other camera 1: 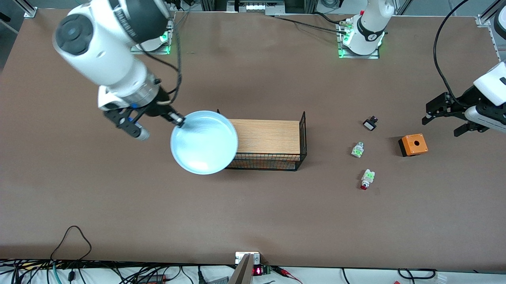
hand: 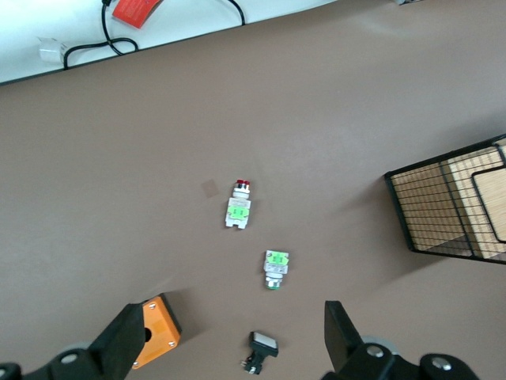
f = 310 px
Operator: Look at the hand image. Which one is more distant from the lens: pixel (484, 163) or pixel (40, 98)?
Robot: Pixel (40, 98).
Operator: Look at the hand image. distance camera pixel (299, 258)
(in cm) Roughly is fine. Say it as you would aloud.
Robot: Fifty-six centimetres.
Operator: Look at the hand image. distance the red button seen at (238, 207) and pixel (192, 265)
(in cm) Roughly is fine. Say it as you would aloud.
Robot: Thirteen centimetres.
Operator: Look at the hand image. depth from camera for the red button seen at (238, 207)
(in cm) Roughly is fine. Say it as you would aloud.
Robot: Fifty-three centimetres.
